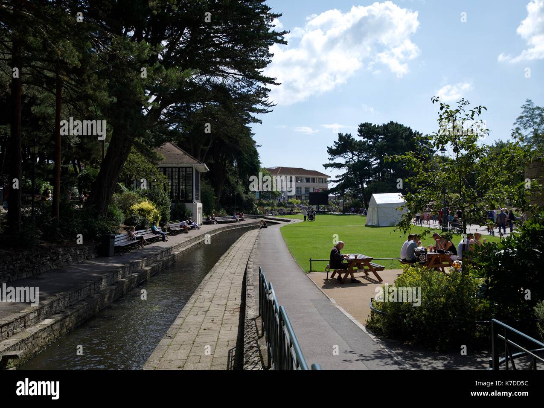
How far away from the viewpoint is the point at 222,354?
6.79 metres

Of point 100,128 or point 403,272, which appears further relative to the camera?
point 100,128

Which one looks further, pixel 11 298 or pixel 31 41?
pixel 31 41

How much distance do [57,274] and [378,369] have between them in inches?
406

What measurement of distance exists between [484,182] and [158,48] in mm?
12882

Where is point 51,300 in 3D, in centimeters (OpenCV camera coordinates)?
(-479, 209, 860)

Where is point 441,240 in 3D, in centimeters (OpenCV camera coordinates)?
(600, 128, 1400)

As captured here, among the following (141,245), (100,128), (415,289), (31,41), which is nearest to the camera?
(415,289)

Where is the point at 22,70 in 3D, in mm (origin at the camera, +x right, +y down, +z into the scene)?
(-10168, -5447, 16099)

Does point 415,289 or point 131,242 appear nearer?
point 415,289

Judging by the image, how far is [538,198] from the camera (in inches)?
467

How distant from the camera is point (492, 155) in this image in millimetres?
7260

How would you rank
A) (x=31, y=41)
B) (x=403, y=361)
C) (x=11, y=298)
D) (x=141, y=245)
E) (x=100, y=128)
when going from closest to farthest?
(x=403, y=361) < (x=11, y=298) < (x=31, y=41) < (x=100, y=128) < (x=141, y=245)

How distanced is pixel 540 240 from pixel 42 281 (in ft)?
37.9

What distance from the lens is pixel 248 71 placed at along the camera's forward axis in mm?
18704

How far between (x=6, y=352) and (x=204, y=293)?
5.64m

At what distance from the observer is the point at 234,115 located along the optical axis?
65.4ft

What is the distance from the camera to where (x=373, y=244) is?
20935mm

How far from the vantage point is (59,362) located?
7041mm

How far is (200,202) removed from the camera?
42.8 m

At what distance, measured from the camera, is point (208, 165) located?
5469 centimetres

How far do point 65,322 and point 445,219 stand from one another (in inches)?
346

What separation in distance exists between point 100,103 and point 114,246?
648 cm
